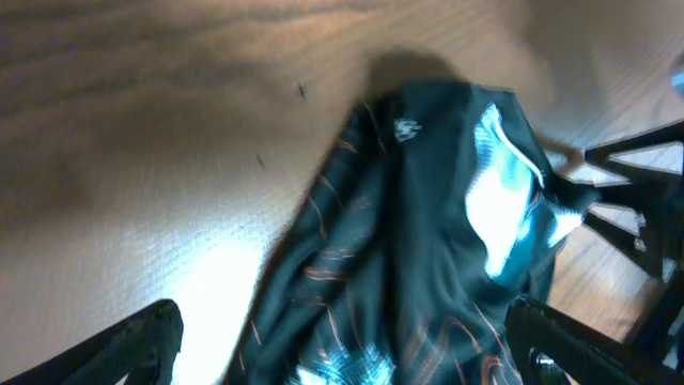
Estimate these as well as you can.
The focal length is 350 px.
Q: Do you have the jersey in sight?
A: Yes.
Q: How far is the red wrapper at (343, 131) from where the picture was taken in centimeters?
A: No red wrapper in this image.
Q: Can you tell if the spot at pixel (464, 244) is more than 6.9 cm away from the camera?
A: Yes.
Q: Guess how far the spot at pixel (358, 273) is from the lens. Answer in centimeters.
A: 15.5 cm.
